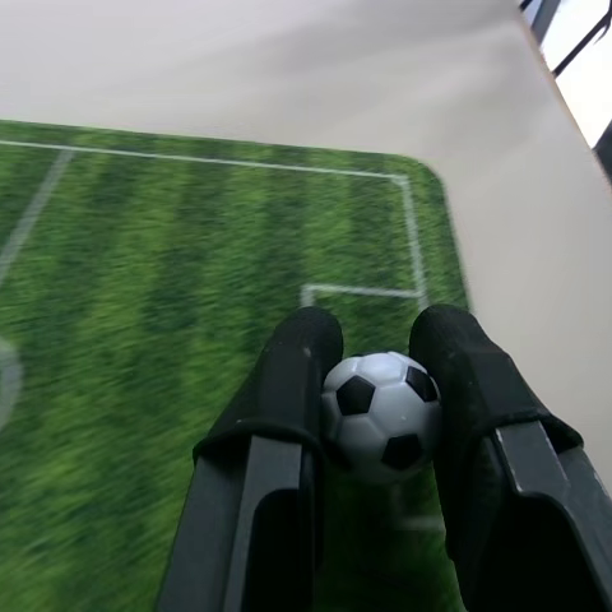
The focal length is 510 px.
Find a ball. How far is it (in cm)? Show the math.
Pixel: (383, 409)
Edges: (381, 352), (381, 482)
Size in the image = 482 - 352 = 130 px
True size ≈ 2.1 cm
Depth = focal length · true size / size in the image = 510 · 2.1 / 130 = 8.2 cm
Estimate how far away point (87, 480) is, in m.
0.097
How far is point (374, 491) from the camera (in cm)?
9.1
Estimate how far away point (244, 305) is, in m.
0.127
